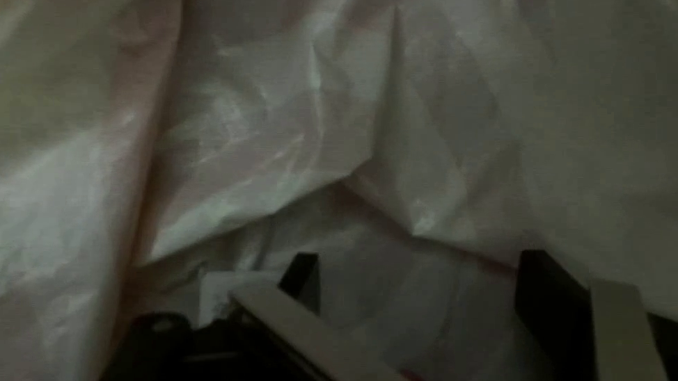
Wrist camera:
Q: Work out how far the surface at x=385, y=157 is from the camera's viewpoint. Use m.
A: around 0.157 m
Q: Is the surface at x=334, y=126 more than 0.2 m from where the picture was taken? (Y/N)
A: N
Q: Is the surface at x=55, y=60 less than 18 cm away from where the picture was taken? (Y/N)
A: Y
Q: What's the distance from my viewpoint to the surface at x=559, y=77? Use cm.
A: around 16.8 cm
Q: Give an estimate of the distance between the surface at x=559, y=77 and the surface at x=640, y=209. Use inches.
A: around 2.0 in
